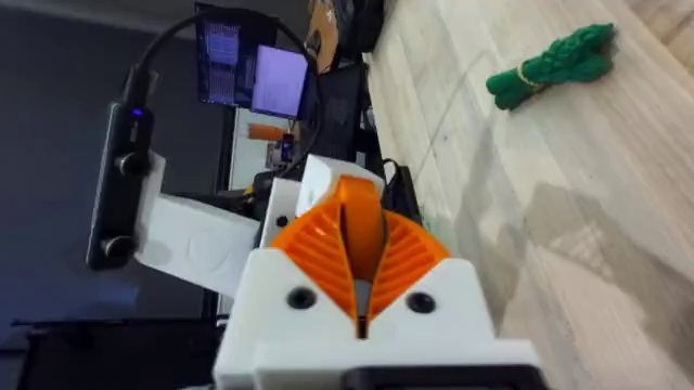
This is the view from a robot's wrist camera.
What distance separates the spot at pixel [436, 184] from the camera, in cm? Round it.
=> 44 cm.
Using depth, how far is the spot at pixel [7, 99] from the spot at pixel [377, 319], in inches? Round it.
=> 105 in.
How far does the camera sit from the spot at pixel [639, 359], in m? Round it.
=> 0.21 m.
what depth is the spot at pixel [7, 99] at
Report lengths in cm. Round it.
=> 203 cm.
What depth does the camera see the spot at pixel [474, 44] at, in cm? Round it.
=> 39 cm.
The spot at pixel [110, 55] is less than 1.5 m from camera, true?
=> No.
